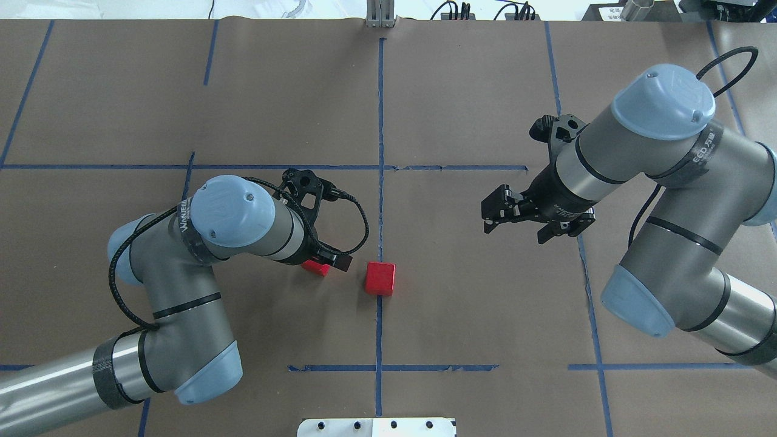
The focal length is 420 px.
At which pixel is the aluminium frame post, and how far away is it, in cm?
(379, 13), 99.3 cm
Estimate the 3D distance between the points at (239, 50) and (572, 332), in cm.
94.2
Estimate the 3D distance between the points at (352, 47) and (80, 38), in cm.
65.2
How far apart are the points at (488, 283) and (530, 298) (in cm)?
8.1
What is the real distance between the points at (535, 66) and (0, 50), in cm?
124.7
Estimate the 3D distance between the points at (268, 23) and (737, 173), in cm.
98.5
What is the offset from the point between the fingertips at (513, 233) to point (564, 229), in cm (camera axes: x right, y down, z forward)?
6.6, -0.7, -3.8
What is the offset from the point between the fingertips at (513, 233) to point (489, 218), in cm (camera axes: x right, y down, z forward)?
-5.2, -2.4, -6.1
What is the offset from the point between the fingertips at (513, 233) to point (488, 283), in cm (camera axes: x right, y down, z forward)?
-0.4, 10.2, 14.6
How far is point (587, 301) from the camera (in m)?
0.798
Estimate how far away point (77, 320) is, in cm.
78.3
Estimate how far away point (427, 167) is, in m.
0.900
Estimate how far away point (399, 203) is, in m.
0.868
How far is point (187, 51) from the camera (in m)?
0.997
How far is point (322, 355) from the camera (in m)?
0.762
